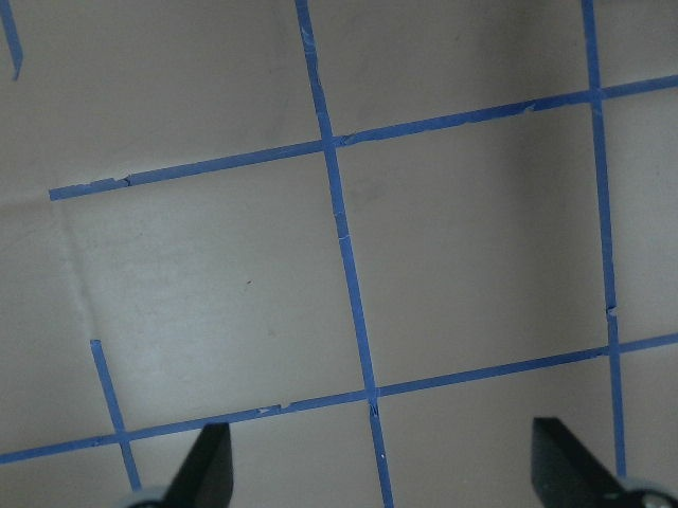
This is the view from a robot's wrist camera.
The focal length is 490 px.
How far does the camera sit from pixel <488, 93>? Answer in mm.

about 425 mm

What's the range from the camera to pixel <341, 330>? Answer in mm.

about 463 mm

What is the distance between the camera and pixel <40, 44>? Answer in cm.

about 40.8 cm

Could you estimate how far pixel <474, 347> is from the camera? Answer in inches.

about 18.5 in

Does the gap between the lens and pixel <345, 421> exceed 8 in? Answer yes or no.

yes

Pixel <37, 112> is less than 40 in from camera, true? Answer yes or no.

yes

